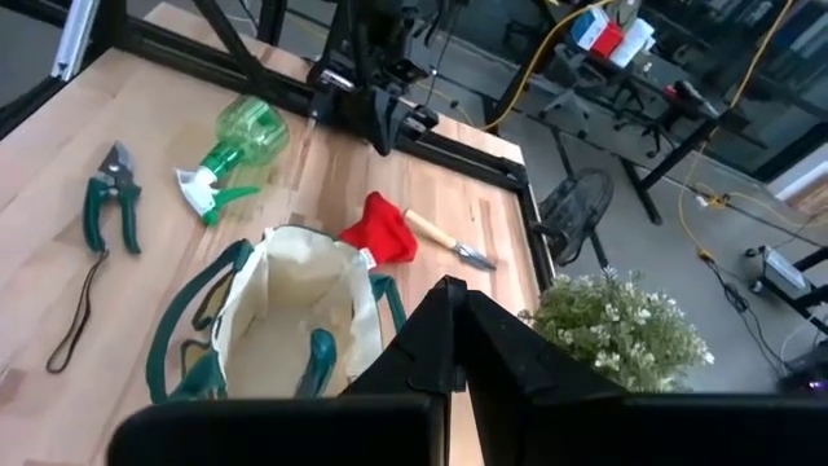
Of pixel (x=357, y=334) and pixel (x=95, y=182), pixel (x=95, y=182) is lower.
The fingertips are 36 cm off the table.
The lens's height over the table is 44 cm.
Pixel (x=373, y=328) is 14 cm above the table.
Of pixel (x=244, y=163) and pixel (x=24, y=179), pixel (x=244, y=163) is higher.
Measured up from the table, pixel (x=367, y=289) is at 14 cm.
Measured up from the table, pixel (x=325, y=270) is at 11 cm.
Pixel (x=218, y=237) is 0 cm above the table.
